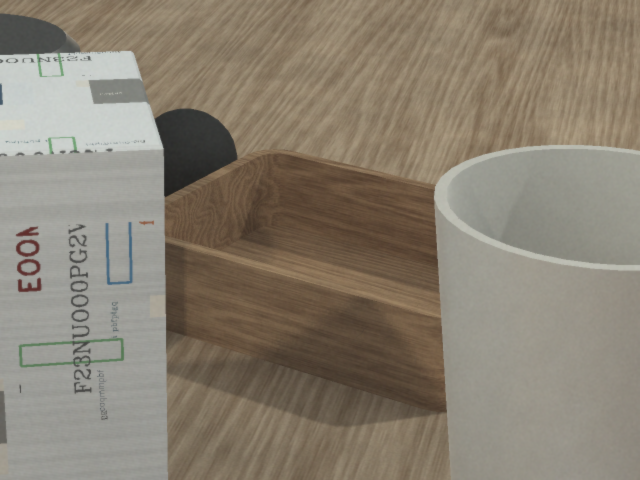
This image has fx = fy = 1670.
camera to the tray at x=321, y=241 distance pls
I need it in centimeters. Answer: about 66.6 cm
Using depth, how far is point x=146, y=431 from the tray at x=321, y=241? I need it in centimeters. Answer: about 30.0 cm
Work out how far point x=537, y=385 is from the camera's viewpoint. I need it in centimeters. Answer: about 39.7 cm
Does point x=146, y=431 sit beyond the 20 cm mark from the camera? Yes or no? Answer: yes
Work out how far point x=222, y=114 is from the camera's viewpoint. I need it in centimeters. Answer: about 81.3 cm
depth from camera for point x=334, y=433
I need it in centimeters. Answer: about 53.3 cm
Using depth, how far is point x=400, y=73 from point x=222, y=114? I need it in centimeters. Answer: about 11.5 cm
